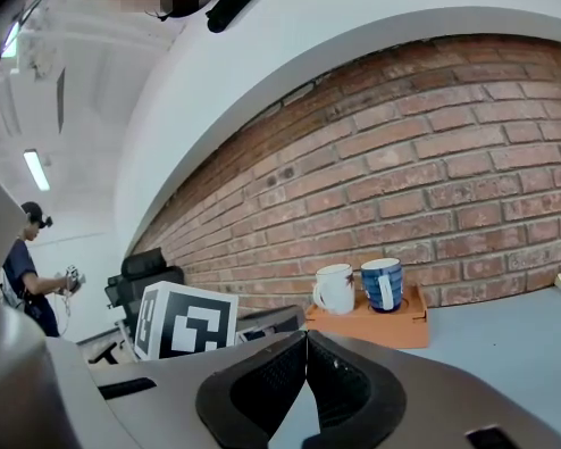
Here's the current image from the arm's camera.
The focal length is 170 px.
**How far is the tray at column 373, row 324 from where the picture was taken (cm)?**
24.3

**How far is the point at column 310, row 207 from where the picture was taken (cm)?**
48.1

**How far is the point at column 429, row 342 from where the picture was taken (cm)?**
19.3

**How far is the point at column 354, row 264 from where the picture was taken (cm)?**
41.0

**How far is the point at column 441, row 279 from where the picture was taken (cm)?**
27.8

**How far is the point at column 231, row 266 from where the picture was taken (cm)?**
72.9

